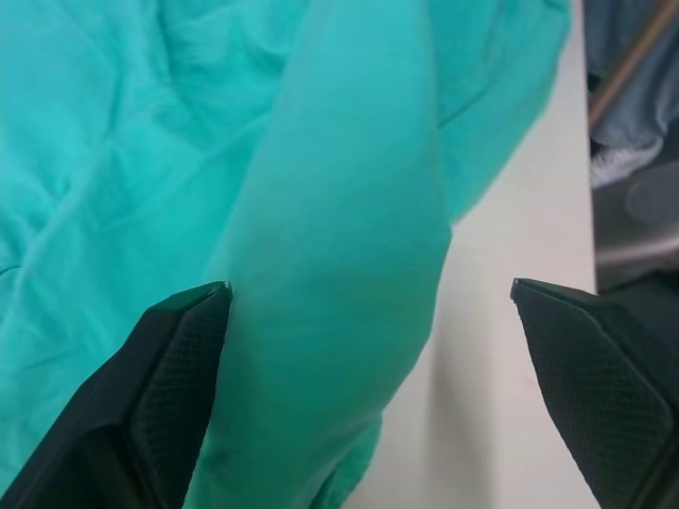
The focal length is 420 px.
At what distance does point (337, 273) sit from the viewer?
97 millimetres

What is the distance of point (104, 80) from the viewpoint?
16.6 cm

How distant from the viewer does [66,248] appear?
135mm

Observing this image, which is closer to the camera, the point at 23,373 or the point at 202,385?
the point at 202,385

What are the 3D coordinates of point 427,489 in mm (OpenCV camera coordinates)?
(23, 64, 113)

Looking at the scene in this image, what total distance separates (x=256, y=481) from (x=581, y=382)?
0.068m

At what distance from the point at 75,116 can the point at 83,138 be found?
0.012 metres

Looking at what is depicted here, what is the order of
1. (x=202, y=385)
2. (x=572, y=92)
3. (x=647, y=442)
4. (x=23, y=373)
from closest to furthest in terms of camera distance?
(x=647, y=442), (x=202, y=385), (x=23, y=373), (x=572, y=92)

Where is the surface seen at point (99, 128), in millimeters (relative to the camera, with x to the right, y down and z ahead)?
(-93, -49, 158)

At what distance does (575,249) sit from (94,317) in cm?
16.3

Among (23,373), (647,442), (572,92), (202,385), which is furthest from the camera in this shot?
(572,92)

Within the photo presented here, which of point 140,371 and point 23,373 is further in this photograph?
point 23,373

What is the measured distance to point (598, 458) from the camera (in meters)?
0.072

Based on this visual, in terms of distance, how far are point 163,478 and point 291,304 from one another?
41 millimetres

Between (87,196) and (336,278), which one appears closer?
(336,278)

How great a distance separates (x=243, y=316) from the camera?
0.304ft

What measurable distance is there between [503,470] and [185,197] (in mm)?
131

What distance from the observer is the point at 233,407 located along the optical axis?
8.8 cm

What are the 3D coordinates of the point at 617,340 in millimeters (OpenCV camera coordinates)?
(45, 14, 67)

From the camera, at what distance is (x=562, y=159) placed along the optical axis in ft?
0.533

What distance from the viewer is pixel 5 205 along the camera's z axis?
0.470 ft

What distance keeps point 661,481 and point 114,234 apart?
0.152 metres

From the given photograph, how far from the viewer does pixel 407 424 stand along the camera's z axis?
0.111 metres
